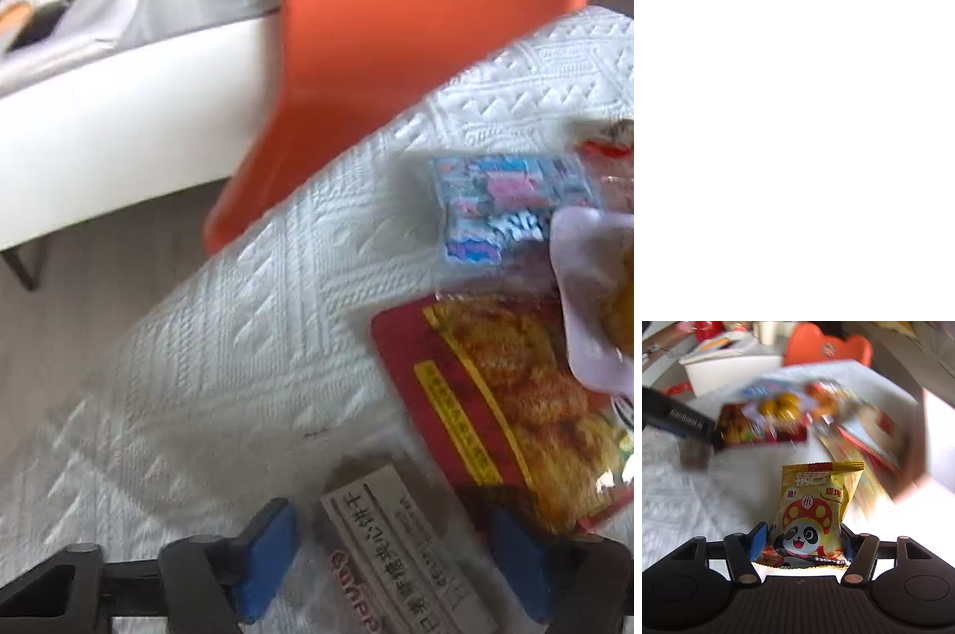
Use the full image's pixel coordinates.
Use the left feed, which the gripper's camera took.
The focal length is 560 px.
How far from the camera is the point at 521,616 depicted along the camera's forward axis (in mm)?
139

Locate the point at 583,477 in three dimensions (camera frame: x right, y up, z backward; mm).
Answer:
(79, -47, -148)

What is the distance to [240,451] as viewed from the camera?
17.7cm

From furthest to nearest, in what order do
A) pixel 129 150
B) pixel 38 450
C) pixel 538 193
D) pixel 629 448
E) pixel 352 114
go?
pixel 129 150
pixel 352 114
pixel 538 193
pixel 38 450
pixel 629 448

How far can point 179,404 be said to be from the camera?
0.617ft

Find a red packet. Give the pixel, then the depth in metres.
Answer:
(511, 409), 0.164 metres

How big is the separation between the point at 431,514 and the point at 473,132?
0.592 ft

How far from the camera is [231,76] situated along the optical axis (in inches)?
25.40

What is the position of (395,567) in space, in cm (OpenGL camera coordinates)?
(2.2, -7.3, -15.1)

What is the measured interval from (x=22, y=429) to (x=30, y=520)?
27.70 inches

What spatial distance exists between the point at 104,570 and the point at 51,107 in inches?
26.75

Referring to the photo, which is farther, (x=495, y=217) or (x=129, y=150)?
(x=129, y=150)

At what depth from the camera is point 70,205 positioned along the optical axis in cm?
76.0

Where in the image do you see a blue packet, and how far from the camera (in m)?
(504, 205), 0.203 m

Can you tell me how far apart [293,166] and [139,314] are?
0.41 metres

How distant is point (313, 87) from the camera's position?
2.040ft

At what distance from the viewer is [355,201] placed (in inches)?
9.15

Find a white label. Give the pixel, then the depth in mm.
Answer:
(410, 570), 150 mm

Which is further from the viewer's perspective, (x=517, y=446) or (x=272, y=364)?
(x=272, y=364)

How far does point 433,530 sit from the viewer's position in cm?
15.5

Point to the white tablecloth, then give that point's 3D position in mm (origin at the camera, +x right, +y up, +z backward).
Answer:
(210,364), at (-38, -16, -196)

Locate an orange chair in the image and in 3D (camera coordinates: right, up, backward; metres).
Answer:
(421, 17), at (0.101, 0.325, -0.538)
